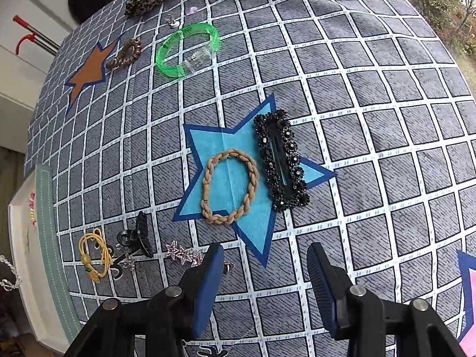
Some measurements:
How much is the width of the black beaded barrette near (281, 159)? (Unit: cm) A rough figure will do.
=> 3 cm
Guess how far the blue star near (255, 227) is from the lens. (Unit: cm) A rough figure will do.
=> 17 cm
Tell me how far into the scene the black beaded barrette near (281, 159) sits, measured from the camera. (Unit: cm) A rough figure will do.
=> 17 cm
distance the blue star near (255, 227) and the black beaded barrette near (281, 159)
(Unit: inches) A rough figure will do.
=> 2 in
